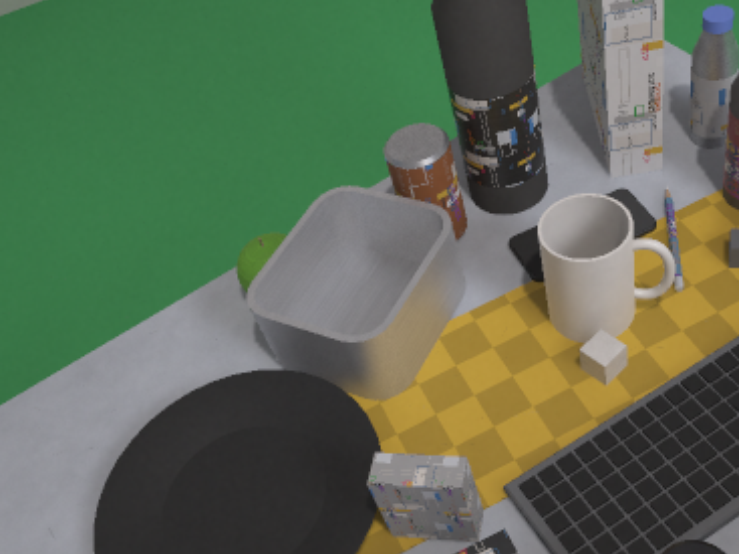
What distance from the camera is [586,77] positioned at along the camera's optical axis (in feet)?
3.493

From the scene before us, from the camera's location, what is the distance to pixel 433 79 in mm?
2194

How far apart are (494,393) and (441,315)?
0.323 ft

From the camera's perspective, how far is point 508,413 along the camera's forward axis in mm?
810

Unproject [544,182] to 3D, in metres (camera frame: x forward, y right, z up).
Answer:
(0.978, 0.190, 0.103)

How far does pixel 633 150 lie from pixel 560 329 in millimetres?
233

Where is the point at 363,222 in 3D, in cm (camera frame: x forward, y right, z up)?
(95.4, -0.5, 5.6)

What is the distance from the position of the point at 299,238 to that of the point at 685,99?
48.5 cm

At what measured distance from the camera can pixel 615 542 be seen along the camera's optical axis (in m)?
0.687

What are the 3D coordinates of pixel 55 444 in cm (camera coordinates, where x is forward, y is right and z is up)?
(91.8, -30.2, -16.3)

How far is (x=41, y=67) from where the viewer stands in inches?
103.47

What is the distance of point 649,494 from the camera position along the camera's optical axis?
70.6 cm

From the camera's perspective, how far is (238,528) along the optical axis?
79.6 centimetres

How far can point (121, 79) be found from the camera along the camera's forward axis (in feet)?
8.195

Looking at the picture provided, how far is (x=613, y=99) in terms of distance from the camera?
0.904 m

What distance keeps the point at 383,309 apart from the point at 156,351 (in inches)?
9.50
